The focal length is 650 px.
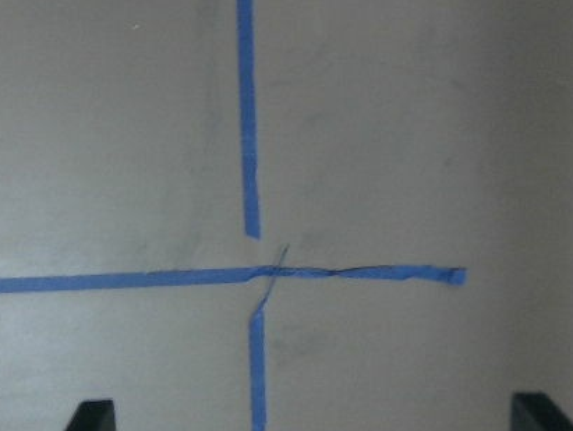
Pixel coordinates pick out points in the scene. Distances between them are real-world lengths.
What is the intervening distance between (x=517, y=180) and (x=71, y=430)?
348 millimetres

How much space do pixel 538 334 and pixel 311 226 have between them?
16.6 centimetres

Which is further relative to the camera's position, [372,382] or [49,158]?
[372,382]

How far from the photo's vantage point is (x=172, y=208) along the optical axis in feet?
1.339

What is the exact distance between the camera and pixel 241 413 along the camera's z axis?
43.5cm

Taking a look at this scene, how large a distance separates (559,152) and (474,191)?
0.192ft

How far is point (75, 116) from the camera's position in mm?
395

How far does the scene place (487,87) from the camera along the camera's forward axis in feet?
1.325

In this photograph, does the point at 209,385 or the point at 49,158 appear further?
the point at 209,385

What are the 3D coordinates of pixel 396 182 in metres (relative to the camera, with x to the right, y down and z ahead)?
(0.069, -0.021, 0.412)

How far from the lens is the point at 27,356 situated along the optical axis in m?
0.421

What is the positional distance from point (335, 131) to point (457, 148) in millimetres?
78

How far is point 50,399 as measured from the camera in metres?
0.427

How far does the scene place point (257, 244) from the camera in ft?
1.362

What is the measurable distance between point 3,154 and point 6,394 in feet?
0.519

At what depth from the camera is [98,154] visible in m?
0.400

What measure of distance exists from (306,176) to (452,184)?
0.093m

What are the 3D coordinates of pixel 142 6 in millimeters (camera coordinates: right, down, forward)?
(-87, -127, 384)

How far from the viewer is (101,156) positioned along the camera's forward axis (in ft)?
1.312

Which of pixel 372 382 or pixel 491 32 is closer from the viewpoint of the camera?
pixel 491 32

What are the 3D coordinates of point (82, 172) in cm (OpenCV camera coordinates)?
(-12.8, -2.7, 40.1)
